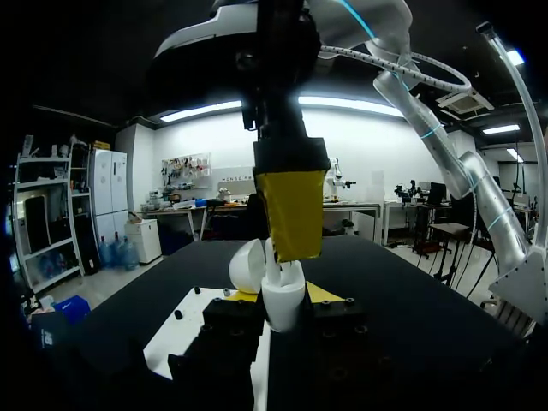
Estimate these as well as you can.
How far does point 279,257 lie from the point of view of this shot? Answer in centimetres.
about 7.4 cm

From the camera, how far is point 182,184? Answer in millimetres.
about 2973 mm

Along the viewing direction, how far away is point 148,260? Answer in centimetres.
about 199.6 cm

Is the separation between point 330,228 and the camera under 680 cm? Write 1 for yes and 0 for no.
1

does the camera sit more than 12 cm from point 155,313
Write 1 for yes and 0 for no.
1

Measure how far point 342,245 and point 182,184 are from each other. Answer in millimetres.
about 3286 mm

